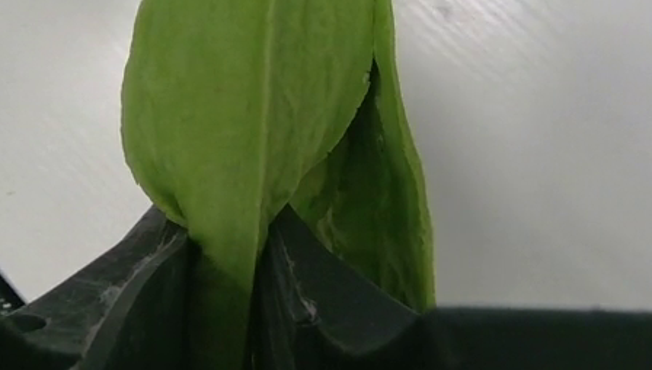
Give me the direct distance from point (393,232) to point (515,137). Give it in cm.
About 13.2 centimeters.
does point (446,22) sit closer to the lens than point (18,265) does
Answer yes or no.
Yes.
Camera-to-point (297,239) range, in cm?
About 10.9 centimeters.
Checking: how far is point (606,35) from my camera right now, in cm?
About 25.8 centimeters.
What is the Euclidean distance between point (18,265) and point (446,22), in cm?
About 24.2 centimeters.
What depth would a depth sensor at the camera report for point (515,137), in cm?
About 27.0 centimeters.
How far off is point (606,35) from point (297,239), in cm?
About 19.9 centimeters.
